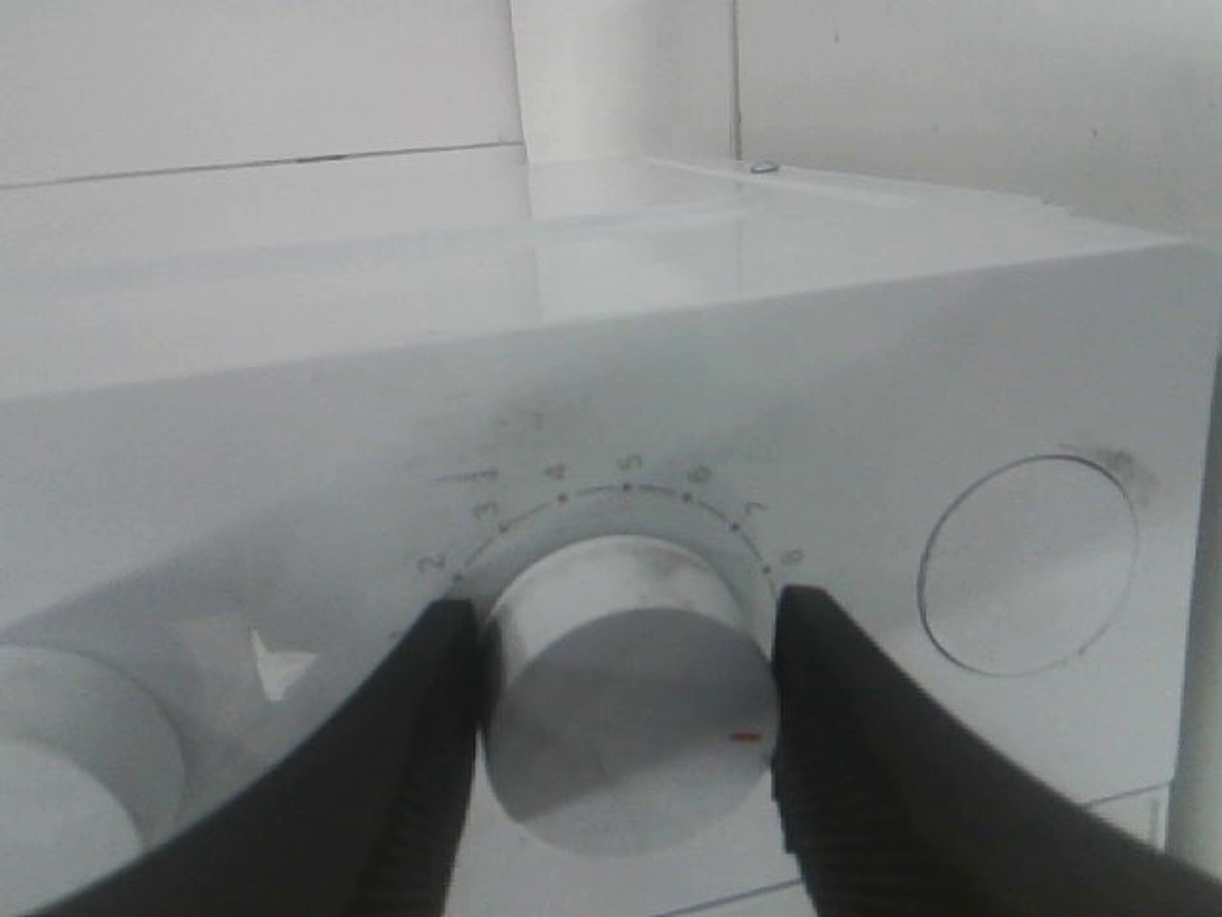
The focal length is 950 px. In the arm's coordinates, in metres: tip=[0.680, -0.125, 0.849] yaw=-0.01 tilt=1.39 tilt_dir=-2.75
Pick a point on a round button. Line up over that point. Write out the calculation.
Round button: pixel (1033, 566)
Where the gripper would land: (612, 673)
Offset right in the picture ≈ -0.008 m (as if seen from straight overhead; perspective puts the point's pixel right of the landing spot)
Offset up in the picture ≈ -0.003 m
Picture right, in the arm's axes = (cos(yaw), sin(yaw)) = (cos(-0.01), sin(-0.01)) = (1.000, -0.010)
Picture up, in the arm's axes = (-sin(yaw), cos(yaw)) = (0.010, 1.000)
Move = offset right · picture right + offset up · picture up = -0.008 · (1.000, -0.010) + (-0.003) · (0.010, 1.000) = (-0.008, -0.003) m
Goal = tip + move = (0.680, -0.125) + (-0.008, -0.003) = (0.672, -0.128) m
Length of the move = √((-0.008)² + (-0.003)²) = 0.009 m
Lined up to begin with (within 0.02 m)? 0.009 < 0.02, so yes
